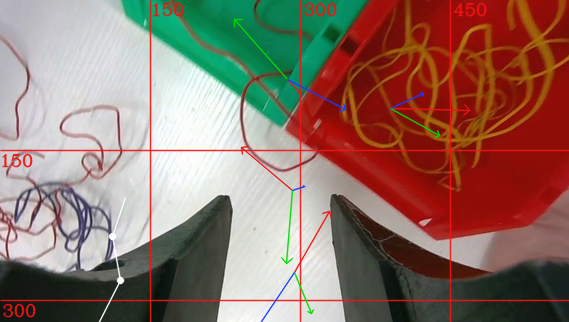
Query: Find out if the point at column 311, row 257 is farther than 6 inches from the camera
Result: Yes
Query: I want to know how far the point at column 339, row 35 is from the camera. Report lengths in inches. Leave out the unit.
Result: 5.9
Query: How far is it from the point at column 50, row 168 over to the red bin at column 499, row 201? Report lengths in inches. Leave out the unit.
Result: 12.6
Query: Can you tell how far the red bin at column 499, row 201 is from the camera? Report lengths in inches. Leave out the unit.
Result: 6.9
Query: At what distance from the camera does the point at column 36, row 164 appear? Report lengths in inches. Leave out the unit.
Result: 10.8
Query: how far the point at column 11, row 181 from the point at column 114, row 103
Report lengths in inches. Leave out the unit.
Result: 4.8
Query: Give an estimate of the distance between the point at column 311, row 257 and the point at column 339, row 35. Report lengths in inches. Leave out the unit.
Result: 6.7
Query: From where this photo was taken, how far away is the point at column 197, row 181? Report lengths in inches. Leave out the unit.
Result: 10.2
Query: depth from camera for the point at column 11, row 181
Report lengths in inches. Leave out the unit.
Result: 11.0
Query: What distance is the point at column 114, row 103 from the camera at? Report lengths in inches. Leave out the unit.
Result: 10.0
